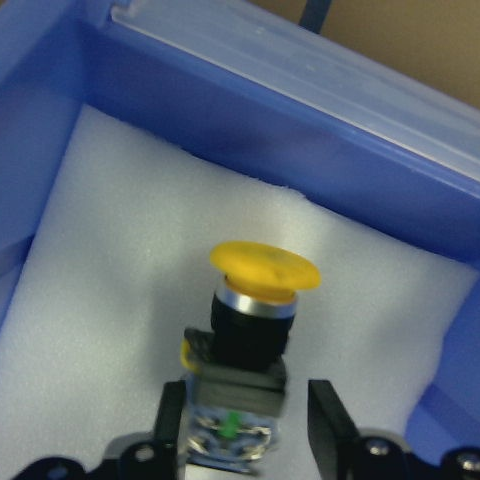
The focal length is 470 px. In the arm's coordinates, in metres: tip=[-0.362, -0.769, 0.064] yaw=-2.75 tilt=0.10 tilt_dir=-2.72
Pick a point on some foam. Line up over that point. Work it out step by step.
Foam: at (117, 275)
Spot straight below the gripper: (246, 407)
Error right in the picture ≈ -0.045 m
Error up in the picture ≈ 0.043 m
Picture right, in the arm's axes = (cos(yaw), sin(yaw)) = (cos(-2.75), sin(-2.75)) = (-0.924, -0.382)
Picture up, in the arm's axes = (-sin(yaw), cos(yaw)) = (0.382, -0.924)
Move = error right * picture right + error up * picture up = -0.045 * (-0.924, -0.382) + 0.043 * (0.382, -0.924) = (0.058, -0.023) m
Target = tip + move = (-0.362, -0.769) + (0.058, -0.023) = (-0.304, -0.792) m
Distance to move = sqrt(0.058^2 + (-0.023)^2) = 0.062 m
Lined up already (within 0.02 m)? 0.062 >= 0.02, so no
